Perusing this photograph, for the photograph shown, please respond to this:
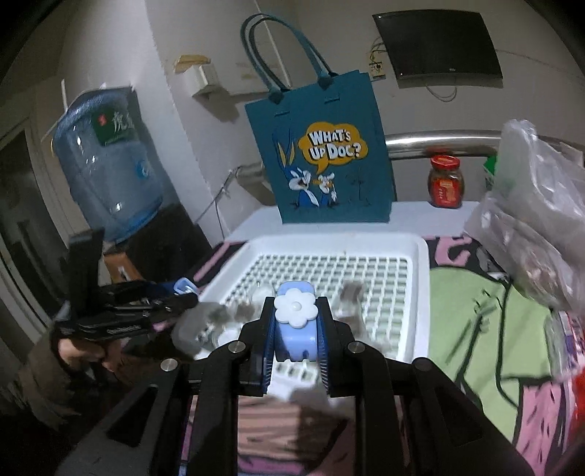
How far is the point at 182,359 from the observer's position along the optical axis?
27.7 centimetres

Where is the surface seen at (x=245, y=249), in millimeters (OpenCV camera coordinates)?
(-92, 7, 426)

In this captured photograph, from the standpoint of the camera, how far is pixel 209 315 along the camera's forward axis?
0.304 m

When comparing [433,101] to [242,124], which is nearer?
[242,124]

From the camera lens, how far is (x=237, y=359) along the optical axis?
2.74 inches

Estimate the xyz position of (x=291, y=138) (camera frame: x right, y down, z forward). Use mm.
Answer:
(-4, -227, 438)

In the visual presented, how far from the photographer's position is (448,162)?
0.348 metres

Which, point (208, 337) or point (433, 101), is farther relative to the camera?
point (433, 101)

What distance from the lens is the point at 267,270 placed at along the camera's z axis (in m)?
0.386

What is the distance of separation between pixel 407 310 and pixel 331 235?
17.9cm

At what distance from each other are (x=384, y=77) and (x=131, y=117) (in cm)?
145.8

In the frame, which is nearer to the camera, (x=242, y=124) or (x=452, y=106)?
(x=242, y=124)

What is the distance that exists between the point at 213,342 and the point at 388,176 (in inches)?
16.27

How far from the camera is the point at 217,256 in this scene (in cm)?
50.8

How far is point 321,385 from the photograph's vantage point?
19.2 cm

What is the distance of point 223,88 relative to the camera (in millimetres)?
566

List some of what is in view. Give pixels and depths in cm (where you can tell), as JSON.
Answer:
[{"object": "tote bag", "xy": [329, 161], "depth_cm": 43.4}, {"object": "plastic bag", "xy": [530, 227]}, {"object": "jar", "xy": [445, 182], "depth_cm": 36.3}, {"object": "water bottle", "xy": [106, 165]}, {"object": "tabletop", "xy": [472, 322], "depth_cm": 18.8}]

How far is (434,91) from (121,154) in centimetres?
166.5
